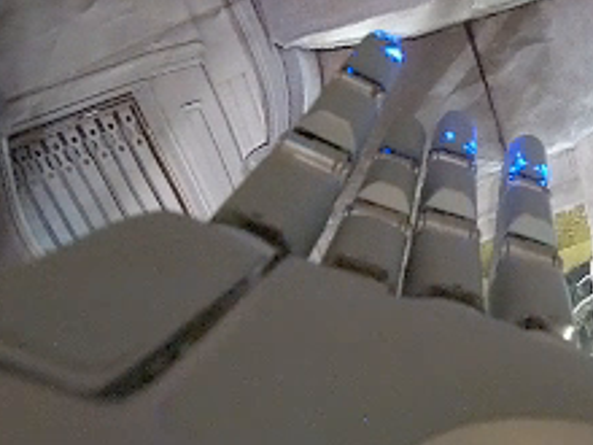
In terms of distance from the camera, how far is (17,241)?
589mm

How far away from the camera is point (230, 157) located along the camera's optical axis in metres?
0.601

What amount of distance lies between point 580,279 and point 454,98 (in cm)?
24.4

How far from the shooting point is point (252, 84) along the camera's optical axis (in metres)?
0.574

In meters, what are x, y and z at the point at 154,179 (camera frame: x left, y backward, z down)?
(0.108, -0.580, -0.036)

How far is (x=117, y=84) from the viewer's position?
0.552m

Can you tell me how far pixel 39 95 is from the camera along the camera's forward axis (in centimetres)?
55.9

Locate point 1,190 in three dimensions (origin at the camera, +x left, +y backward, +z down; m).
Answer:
(0.216, -0.587, -0.028)

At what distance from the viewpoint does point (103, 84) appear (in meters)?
0.552

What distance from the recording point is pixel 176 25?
541 millimetres

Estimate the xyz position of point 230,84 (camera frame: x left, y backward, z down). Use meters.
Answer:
(0.051, -0.568, -0.112)

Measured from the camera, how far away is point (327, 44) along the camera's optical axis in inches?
22.80

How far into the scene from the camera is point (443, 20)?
1.871 feet
